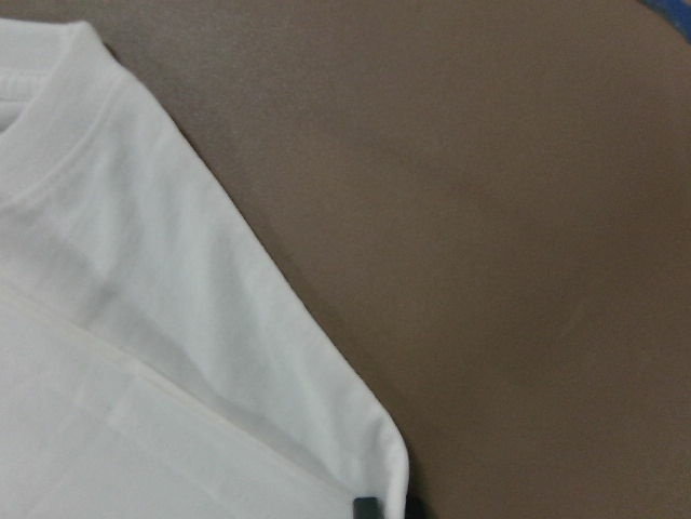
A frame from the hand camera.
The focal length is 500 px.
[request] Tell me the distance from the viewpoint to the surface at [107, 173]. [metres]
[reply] Estimated at 0.165 metres.
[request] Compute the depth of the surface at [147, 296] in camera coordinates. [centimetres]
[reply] I'd say 16.2 centimetres.
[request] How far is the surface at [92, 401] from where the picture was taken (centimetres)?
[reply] The camera is 16.1 centimetres from the surface at [92, 401].
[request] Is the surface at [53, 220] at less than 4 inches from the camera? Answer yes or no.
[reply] No.
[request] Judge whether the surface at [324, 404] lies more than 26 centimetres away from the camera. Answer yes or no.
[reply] No.
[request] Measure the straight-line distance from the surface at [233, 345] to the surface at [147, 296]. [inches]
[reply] Just about 1.3 inches.
